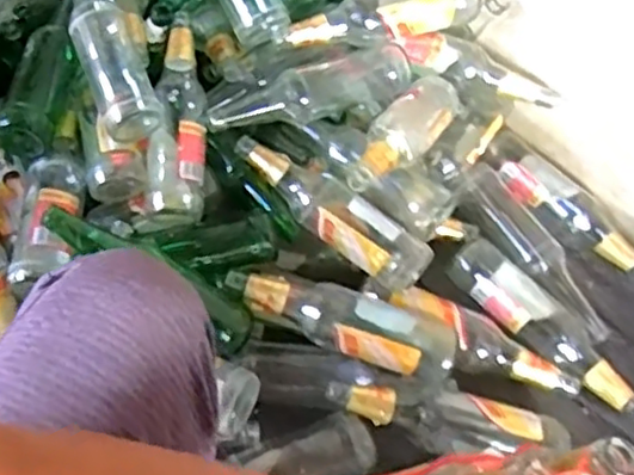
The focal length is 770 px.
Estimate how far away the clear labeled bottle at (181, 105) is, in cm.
94.7
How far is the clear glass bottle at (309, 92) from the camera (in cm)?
98.6
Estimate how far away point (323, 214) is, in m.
0.916
